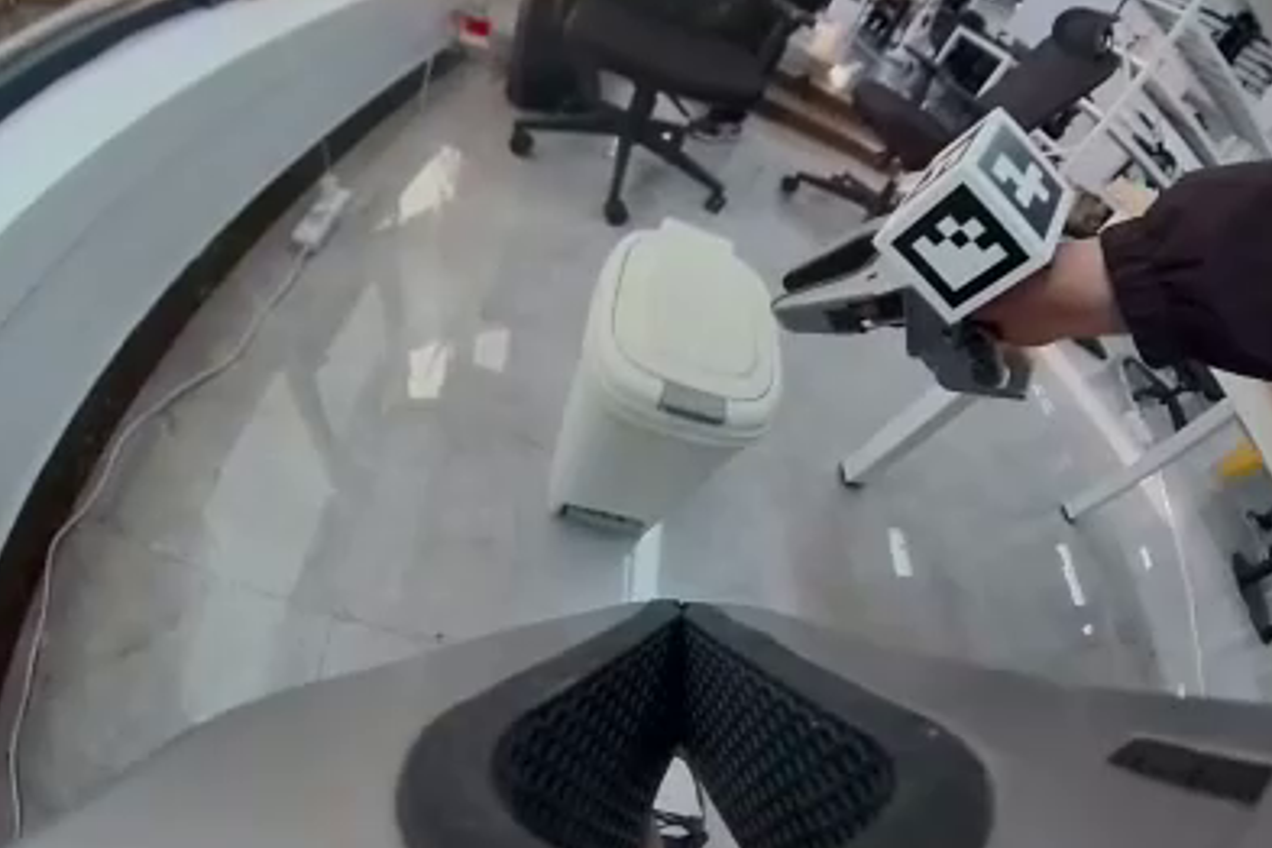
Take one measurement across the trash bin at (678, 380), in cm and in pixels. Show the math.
Physical size ~ 20.0 cm
Edges: (580, 358), (775, 406)
Size in pixels = sqrt((775 - 580)**2 + (406 - 358)**2) = 201 px
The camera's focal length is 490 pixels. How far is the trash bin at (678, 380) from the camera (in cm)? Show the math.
Distance = focal length * physical size / size in pixels = 490 * 20.0 / 201 = 48.8 cm
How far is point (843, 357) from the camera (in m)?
1.27
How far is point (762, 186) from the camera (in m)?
1.72
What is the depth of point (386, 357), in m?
0.78
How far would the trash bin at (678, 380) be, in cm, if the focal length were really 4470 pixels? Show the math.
Distance = focal length * physical size / size in pixels = 4470 * 20.0 / 201 = 444.8 cm
